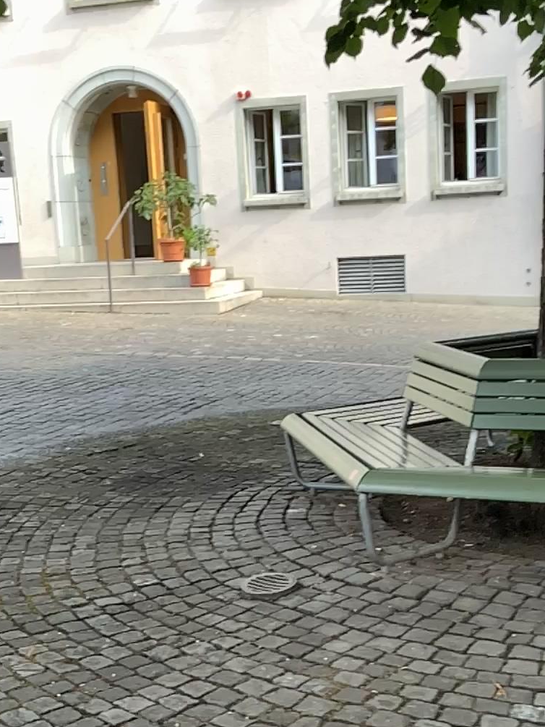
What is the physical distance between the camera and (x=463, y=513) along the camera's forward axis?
470 centimetres

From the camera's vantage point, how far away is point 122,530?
483 centimetres

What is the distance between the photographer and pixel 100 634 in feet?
11.9

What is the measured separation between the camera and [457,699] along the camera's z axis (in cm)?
303

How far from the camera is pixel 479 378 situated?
4446 mm

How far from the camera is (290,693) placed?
3.13 meters

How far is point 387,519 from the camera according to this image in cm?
473
